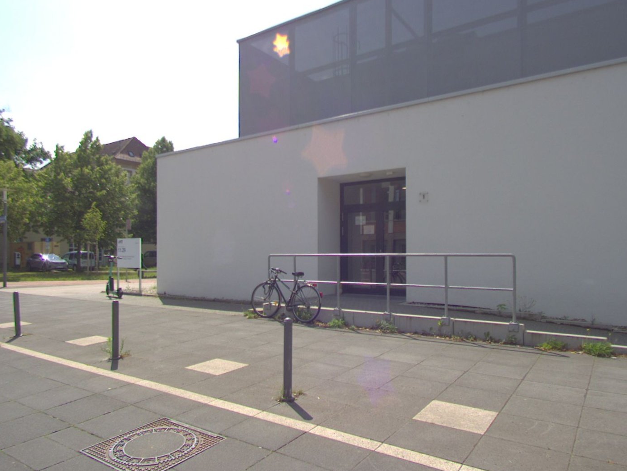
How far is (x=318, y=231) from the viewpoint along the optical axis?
35.8ft

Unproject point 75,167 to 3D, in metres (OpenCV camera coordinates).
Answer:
(-16.23, -4.49, 30.21)

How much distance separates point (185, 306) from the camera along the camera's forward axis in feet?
37.9

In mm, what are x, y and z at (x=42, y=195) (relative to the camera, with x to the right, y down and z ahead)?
(-18842, -2705, 30597)

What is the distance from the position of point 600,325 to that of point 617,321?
19.3 inches

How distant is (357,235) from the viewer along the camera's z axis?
12.7m

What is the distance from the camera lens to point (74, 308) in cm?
1146

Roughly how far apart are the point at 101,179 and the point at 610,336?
3156 centimetres

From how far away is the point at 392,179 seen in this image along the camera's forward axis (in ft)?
36.2

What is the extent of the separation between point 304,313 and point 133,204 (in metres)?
26.3

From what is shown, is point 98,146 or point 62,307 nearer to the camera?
point 62,307

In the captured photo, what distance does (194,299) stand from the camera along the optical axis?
1290 centimetres

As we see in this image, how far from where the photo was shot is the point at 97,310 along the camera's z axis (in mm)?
11114

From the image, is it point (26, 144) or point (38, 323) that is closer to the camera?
point (38, 323)

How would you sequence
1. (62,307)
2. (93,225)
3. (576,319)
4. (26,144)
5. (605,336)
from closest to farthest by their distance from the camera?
(605,336) → (576,319) → (62,307) → (93,225) → (26,144)

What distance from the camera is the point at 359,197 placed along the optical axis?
12.7 meters

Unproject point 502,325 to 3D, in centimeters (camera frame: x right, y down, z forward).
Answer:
(314, 145, 755)

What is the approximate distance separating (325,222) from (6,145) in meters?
36.7

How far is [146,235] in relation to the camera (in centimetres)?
4835

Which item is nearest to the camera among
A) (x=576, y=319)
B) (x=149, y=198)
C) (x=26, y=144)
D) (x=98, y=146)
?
(x=576, y=319)

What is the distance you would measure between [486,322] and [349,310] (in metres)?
2.43

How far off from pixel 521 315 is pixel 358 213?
4.76m

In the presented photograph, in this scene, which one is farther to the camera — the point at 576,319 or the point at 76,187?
the point at 76,187
